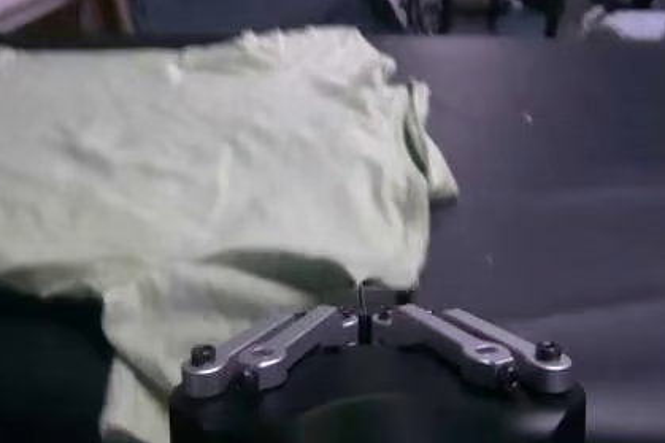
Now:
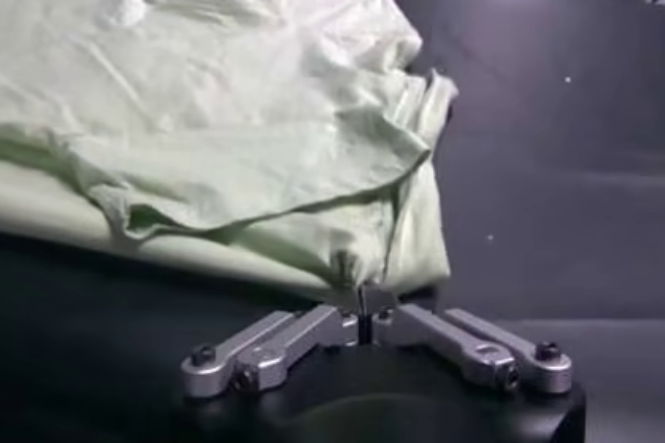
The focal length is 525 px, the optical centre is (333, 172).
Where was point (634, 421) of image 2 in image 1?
[626, 386]
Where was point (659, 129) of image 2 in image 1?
[609, 149]
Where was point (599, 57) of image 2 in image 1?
[550, 94]
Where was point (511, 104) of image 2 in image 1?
[485, 145]
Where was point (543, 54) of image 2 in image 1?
[503, 98]
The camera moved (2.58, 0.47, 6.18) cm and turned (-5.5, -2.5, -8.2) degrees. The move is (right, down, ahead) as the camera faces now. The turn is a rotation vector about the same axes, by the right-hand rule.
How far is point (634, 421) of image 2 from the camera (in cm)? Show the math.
Match in image 1: (626, 386)
Lens distortion: small
Without the rotation = (626, 386) rotated by (5.5, 2.5, 8.2) degrees = (615, 374)
Shift in y = 374 - 421 = -47 px
Pixels from centre = 374 - 172 = 202 px
Depth = (focal length * move down - pixels from centre * move ahead) / shift = (525 * 0.47 - 202 * 6.18) / (-47) = (246.75 - 1248.36) / (-47) = -1001.61 / (-47) = 21.3 cm
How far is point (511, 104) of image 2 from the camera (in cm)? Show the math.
Match in image 1: (485, 145)
Lens distortion: small
Without the rotation = (485, 145) rotated by (5.5, 2.5, 8.2) degrees = (517, 118)
Shift in y = 118 - 104 = 14 px
Pixels from centre = 118 - 172 = -54 px
Depth = (focal length * move down - pixels from centre * move ahead) / shift = (525 * 0.47 - (-54) * 6.18) / 14 = (246.75 - (-333.72)) / 14 = 580.47 / 14 = 41.5 cm
